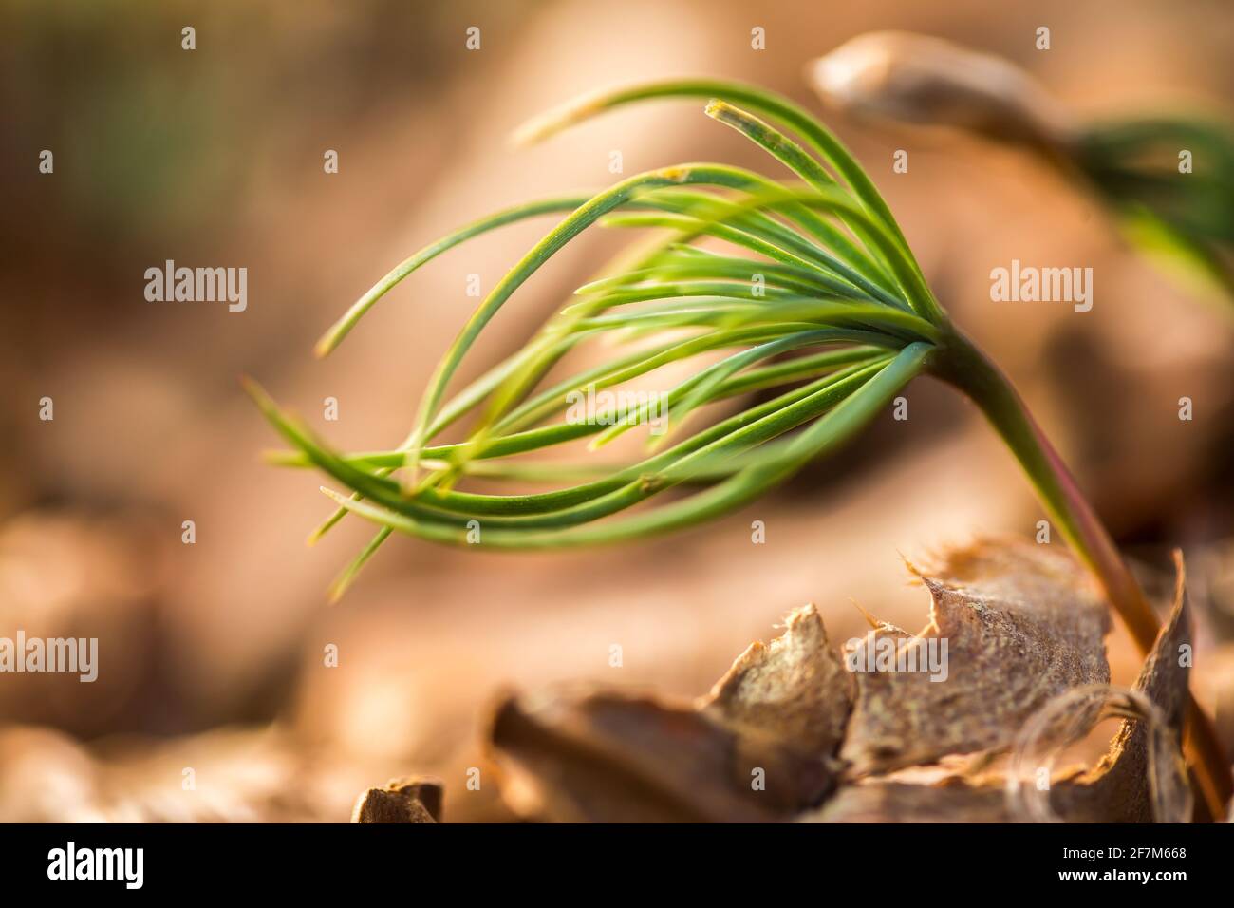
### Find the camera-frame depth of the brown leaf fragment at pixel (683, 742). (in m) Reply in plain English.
0.063 metres.

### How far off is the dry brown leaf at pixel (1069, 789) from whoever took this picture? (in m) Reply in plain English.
Roughly 0.068 metres from the viewpoint.

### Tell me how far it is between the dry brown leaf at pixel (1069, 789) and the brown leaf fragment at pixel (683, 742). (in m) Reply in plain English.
approx 0.021 metres

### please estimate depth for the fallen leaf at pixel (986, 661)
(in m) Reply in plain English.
That's 0.069 metres.

